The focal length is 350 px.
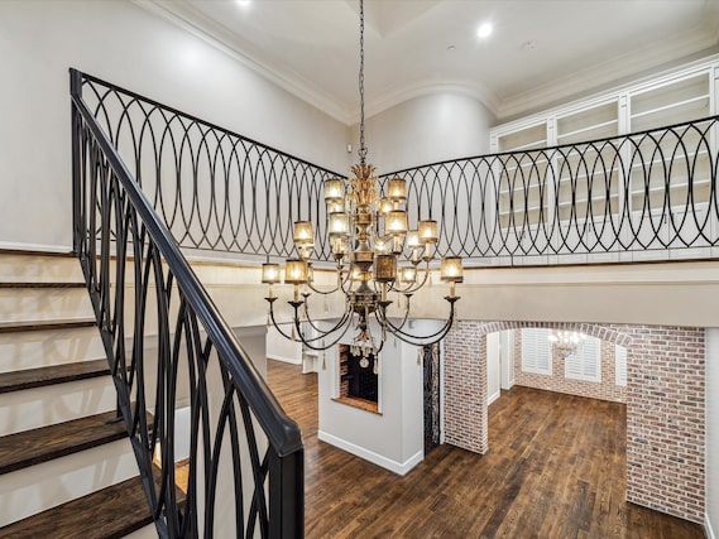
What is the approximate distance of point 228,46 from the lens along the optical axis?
13.4ft

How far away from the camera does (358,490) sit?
477 cm

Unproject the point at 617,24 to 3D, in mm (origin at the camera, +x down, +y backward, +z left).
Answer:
(-2742, -3930, -2883)

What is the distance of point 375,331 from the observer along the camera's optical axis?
5.50m

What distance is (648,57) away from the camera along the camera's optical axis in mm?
4365

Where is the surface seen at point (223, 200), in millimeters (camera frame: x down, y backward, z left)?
(-815, -4062, 1604)

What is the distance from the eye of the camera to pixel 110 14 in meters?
3.22

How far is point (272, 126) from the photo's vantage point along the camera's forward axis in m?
4.61

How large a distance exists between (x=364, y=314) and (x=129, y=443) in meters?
1.38

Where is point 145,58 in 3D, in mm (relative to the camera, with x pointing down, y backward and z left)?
(-2107, -3446, 2134)

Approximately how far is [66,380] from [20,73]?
2789 millimetres

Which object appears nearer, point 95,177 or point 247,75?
point 95,177

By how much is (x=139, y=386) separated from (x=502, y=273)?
113 inches

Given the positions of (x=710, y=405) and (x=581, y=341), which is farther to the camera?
(x=581, y=341)

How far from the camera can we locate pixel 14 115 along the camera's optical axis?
265 centimetres

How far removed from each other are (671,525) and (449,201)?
15.6 feet

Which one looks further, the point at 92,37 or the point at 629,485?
the point at 629,485

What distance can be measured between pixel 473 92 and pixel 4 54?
512 centimetres

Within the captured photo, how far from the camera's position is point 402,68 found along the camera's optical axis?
185 inches

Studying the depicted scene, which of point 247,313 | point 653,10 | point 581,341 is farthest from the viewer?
point 581,341

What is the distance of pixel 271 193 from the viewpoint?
182 inches

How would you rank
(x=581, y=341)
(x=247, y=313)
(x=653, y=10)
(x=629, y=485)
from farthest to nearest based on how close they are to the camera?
1. (x=581, y=341)
2. (x=629, y=485)
3. (x=653, y=10)
4. (x=247, y=313)

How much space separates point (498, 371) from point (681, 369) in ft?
14.2
